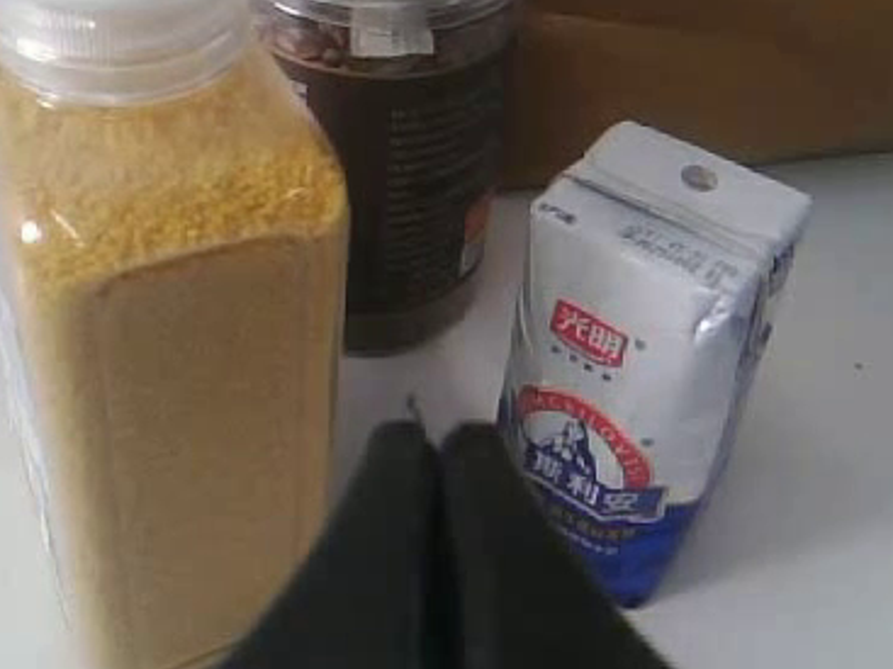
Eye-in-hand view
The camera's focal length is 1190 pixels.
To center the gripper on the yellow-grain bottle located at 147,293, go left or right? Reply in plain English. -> From the hand's current position, the yellow-grain bottle located at 147,293 is to the left.
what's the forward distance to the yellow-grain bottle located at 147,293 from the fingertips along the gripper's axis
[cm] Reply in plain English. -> The gripper's remaining advance to be level with the yellow-grain bottle located at 147,293 is 5.9 cm.
